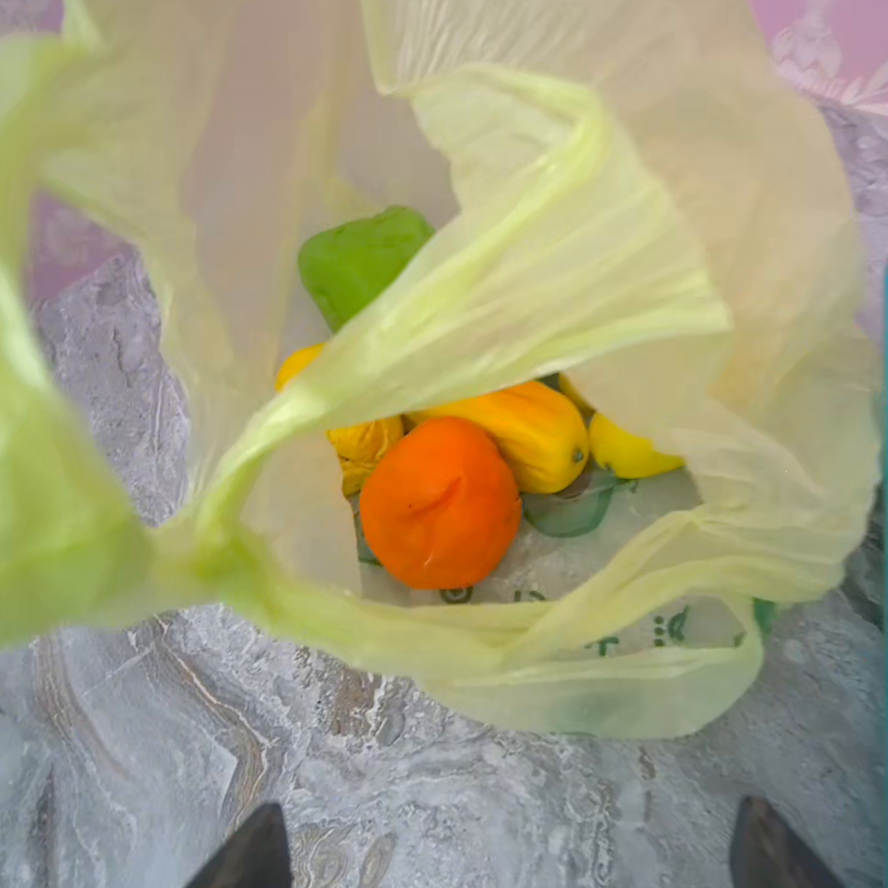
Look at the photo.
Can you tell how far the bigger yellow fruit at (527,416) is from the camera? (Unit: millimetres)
301
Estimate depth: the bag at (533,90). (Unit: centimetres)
11.0
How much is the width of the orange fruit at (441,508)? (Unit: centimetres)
6.8
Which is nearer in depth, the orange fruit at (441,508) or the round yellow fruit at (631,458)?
orange fruit
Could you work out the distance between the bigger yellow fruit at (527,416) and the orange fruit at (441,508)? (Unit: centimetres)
7.0
